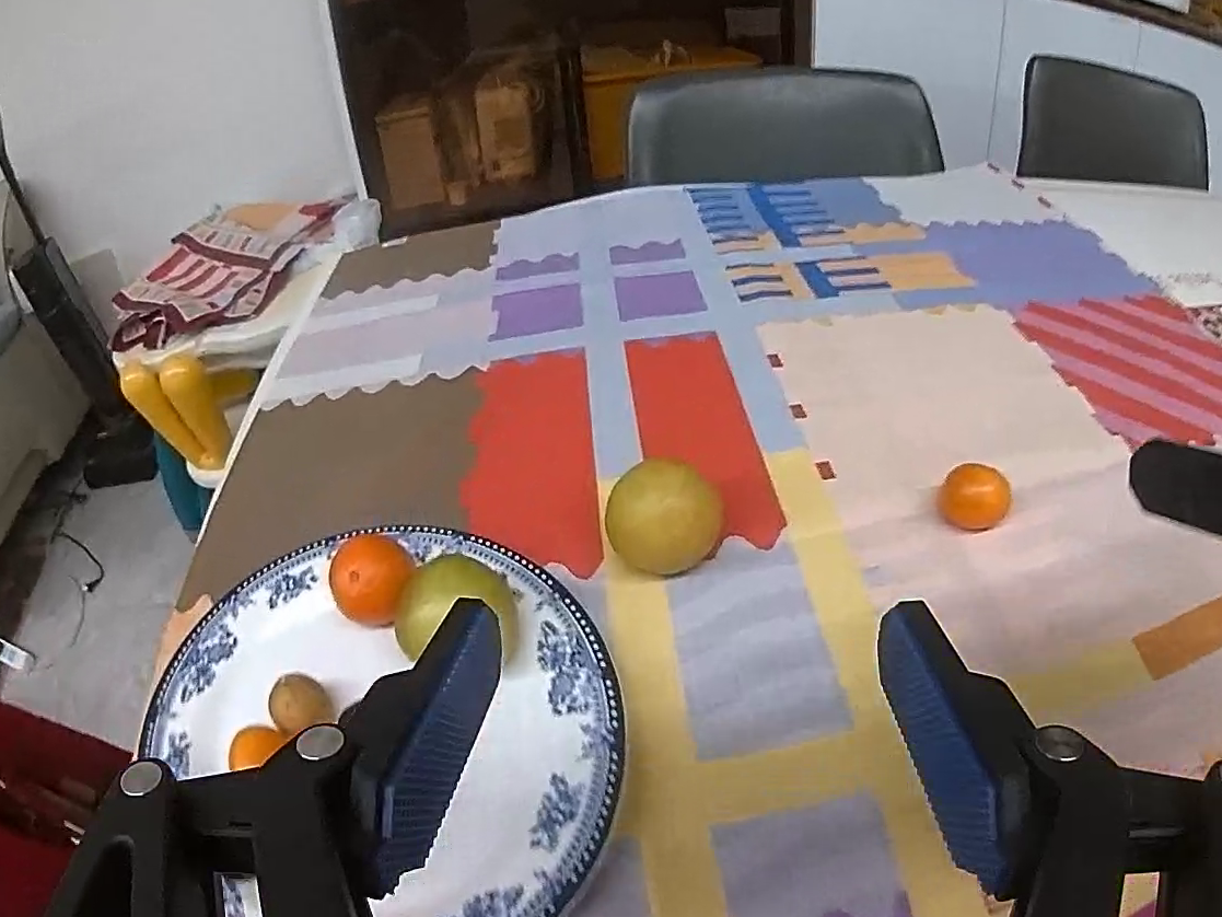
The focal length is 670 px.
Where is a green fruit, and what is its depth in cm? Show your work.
Pixel: (663, 511)
Edges: (622, 477), (704, 559)
Span in pixels = √((704 − 622)² + (559 − 477)²) = 116 px
Physical span ≈ 4.8 cm
Depth = focal length × physical span ÷ span in pixels = 670 × 4.8 ÷ 116 = 27.7 cm
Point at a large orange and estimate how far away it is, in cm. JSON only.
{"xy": [371, 570], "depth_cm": 25.4}
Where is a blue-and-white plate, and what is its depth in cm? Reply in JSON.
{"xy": [535, 797], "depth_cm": 20.8}
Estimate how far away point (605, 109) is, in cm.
111.9
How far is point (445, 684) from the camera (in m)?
0.090
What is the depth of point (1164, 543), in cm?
28.4
